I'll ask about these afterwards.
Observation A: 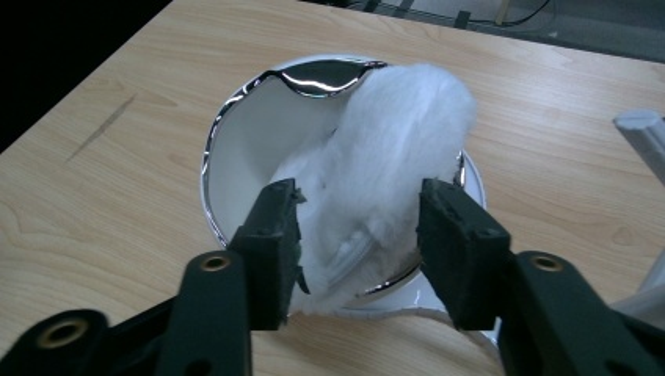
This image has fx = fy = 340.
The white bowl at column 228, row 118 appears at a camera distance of 6.9 inches.
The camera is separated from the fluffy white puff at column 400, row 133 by 4.4 inches.
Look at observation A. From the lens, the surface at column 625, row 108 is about 11.0 inches away.
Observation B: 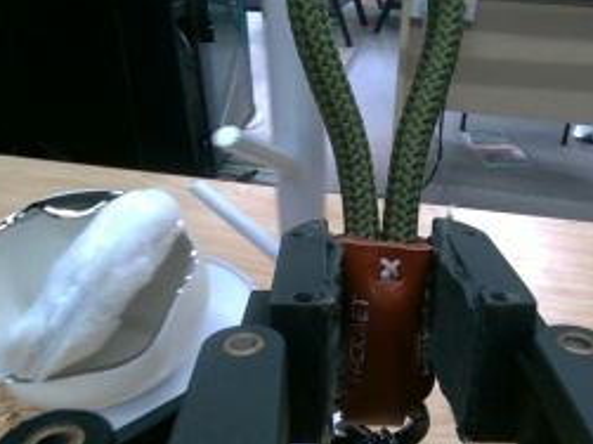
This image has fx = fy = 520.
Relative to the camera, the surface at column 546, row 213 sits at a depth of 63.6 inches.
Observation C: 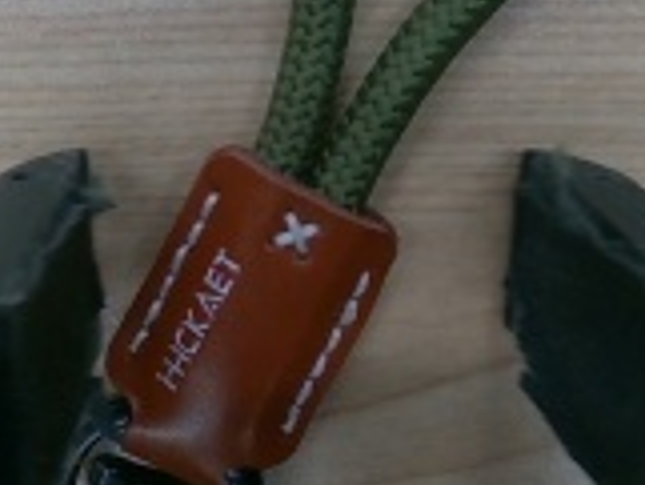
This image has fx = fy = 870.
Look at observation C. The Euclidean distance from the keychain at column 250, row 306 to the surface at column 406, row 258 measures 0.9 inches.
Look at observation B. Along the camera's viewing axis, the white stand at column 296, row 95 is 7.0 inches out.
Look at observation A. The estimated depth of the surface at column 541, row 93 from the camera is 11.7 inches.
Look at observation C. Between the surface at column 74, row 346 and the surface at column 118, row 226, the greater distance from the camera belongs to the surface at column 118, row 226.
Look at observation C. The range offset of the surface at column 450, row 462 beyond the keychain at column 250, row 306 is 0.8 inches.
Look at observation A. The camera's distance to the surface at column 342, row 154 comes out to 5.0 inches.
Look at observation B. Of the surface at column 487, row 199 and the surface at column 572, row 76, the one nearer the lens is the surface at column 572, row 76.
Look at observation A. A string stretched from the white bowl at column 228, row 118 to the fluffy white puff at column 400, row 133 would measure 4.0 inches.
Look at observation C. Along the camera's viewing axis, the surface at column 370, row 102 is 3.8 inches out.
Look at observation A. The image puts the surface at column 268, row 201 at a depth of 3.5 inches.
